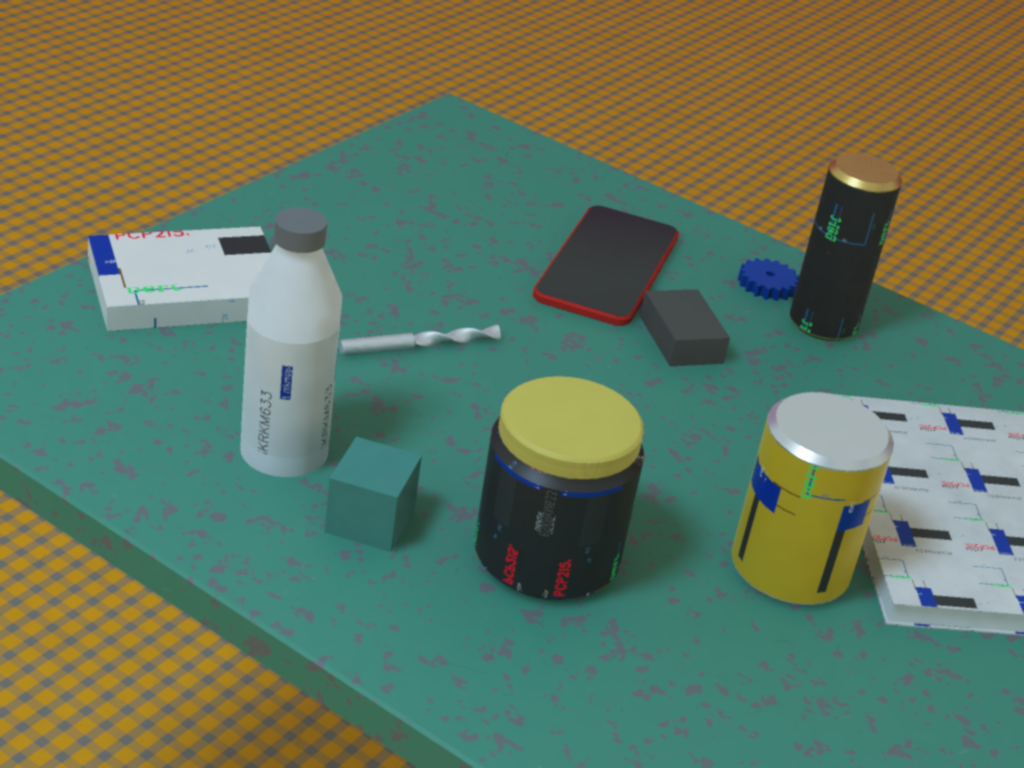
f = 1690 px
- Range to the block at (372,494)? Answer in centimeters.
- ~98.5 centimetres
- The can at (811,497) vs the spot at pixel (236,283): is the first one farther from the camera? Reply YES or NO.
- NO
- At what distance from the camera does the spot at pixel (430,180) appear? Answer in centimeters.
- ~139.2 centimetres
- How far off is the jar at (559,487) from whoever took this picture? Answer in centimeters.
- ~93.6 centimetres
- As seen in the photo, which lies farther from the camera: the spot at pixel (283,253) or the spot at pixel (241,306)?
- The spot at pixel (241,306)
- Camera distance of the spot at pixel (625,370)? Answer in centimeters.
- ~119.9 centimetres
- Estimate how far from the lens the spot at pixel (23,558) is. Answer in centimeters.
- ~186.2 centimetres
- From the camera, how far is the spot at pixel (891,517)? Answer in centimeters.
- ~107.1 centimetres
